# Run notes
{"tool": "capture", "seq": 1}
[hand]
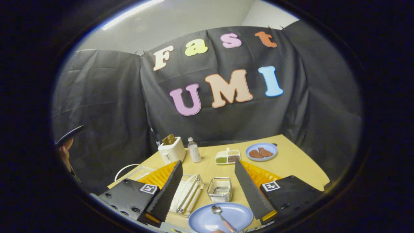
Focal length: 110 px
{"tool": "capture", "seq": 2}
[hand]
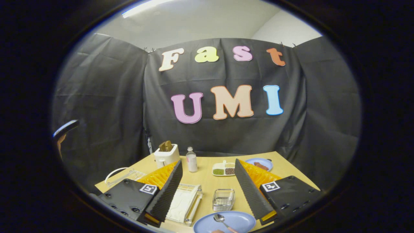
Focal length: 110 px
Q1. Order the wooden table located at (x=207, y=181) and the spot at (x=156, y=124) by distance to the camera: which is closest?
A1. wooden table located at (x=207, y=181)

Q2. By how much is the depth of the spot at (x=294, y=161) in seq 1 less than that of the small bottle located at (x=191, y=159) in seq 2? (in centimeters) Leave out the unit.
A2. 20.6

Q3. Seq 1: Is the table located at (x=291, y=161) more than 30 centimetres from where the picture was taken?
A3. Yes.

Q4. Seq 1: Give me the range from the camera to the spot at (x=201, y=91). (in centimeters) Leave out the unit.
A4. 92.1

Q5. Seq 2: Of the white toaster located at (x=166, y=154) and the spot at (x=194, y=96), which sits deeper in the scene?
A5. spot at (x=194, y=96)

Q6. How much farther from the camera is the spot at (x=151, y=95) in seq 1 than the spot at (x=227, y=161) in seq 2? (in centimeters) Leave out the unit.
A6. 31.0

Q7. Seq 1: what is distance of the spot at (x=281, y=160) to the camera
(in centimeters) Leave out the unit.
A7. 42.9

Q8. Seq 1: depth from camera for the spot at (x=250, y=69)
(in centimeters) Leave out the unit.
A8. 78.3

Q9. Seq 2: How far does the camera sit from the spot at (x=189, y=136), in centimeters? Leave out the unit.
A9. 98.9

